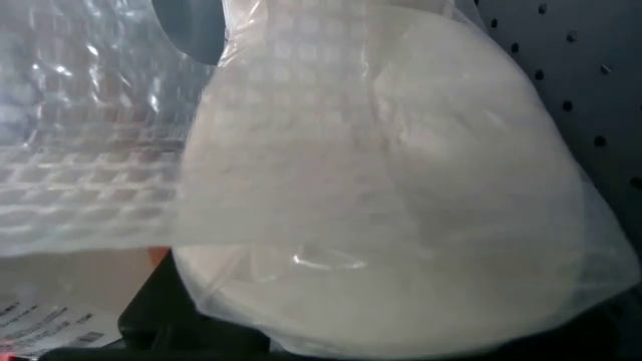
the surface at [599, 153] distance from lens (centimetres): 15.5
estimated depth of the surface at [597, 100] (centimetres): 15.5
the surface at [599, 153] to the surface at [597, 100] dist (centimetres): 2.5
depth to the surface at [596, 96] (centimetres): 15.6
